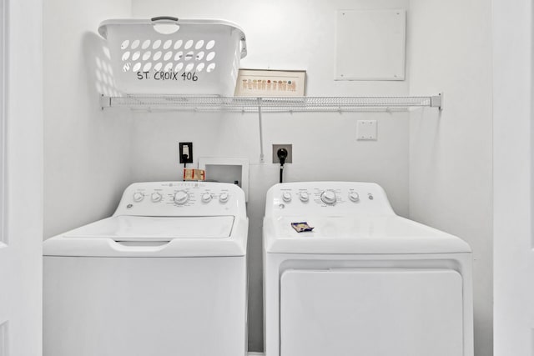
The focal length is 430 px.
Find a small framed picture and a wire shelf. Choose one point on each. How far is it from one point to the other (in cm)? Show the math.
Small framed picture: pixel (270, 83), depth ≈ 225.9 cm
Wire shelf: pixel (269, 104), depth ≈ 214.1 cm
Offset across the image ≈ 12.9 cm
Depth offset = 225.9 − 214.1 = 11.8 cm
Total distance = √(offset across the image² + depth offset²) = √(12.9² + 11.8²) = 17.5 cm
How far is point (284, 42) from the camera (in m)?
2.283
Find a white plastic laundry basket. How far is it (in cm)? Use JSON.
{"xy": [173, 55], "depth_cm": 185.4}
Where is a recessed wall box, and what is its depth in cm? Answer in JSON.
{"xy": [227, 171], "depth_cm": 230.4}
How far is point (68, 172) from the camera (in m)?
1.748
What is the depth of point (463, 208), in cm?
178.3
